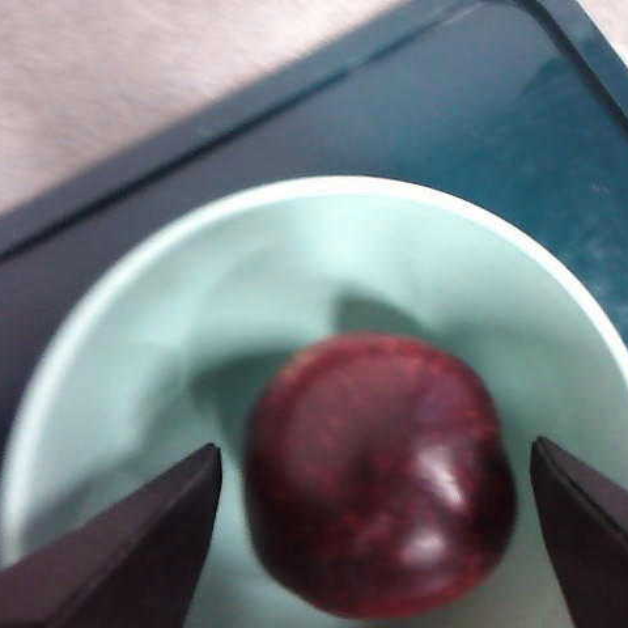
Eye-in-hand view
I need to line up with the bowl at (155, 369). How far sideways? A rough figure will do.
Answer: Measured sideways from the fingers, the position of the bowl at (155, 369) is 2 inches left.
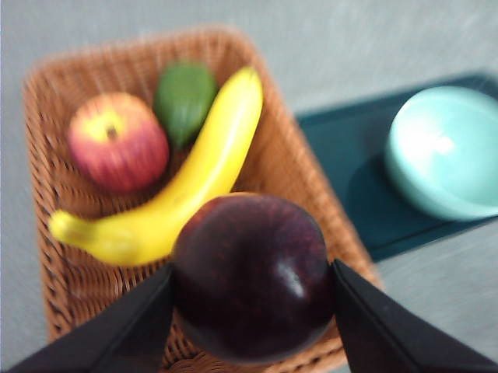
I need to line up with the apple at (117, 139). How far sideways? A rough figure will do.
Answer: Measured sideways from the fingers, the position of the apple at (117, 139) is 4 inches left.
